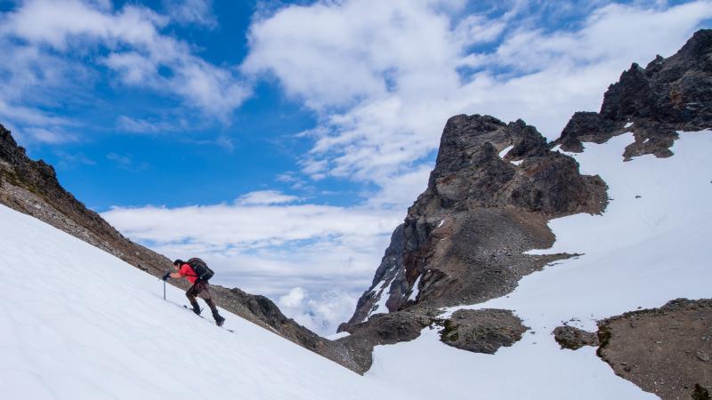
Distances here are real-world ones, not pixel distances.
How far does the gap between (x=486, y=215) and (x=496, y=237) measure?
249 inches

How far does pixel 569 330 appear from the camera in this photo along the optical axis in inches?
1300

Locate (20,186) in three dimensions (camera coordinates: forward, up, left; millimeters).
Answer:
(28781, 907, 22081)

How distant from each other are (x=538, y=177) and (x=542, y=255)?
24288mm

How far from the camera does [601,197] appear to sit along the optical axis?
251ft

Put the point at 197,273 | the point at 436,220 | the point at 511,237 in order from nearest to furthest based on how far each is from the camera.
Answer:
1. the point at 197,273
2. the point at 511,237
3. the point at 436,220

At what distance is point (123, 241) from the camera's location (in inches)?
1373

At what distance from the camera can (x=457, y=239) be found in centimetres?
6100

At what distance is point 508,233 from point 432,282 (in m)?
13.9

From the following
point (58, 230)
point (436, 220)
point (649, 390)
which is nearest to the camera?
point (58, 230)

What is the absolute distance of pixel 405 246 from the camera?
258 ft

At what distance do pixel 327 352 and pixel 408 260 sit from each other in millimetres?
39810

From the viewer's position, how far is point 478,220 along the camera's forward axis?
64.4m

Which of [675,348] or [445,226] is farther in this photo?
[445,226]

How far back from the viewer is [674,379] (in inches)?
995

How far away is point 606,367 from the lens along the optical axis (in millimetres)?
27953

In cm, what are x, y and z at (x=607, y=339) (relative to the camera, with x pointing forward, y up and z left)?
(3062, -974, -1758)

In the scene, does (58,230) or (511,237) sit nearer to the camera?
(58,230)

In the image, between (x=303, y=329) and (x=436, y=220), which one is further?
(x=436, y=220)

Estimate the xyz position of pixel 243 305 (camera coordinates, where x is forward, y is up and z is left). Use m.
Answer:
(33.81, -8.14, 8.69)

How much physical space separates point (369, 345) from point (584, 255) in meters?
30.3

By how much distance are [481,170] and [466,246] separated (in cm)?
2402

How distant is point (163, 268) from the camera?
33.9m
